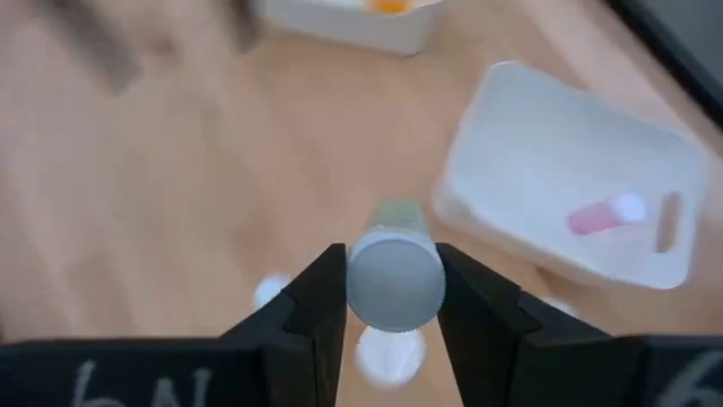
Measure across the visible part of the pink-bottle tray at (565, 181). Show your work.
True size ≈ 20.0 cm
Edge pixels: (457, 132), (695, 236)
Size in pixels = √((695 - 457)² + (236 - 132)²) = 260 px
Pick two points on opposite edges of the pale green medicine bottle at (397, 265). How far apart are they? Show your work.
True size ≈ 2.5 cm
Edge pixels: (347, 265), (442, 265)
Size in pixels = 442 - 347 = 95 px
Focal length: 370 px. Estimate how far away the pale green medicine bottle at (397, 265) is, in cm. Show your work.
Distance from the camera = focal length × true size / size in pixels = 370 × 2.5 / 95 = 9.7 cm
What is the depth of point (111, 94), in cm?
36.8
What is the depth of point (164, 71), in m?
0.381
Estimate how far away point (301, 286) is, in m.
0.080
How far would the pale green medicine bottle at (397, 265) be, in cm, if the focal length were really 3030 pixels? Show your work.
Distance from the camera = focal length × true size / size in pixels = 3030 × 2.5 / 95 = 79.7 cm
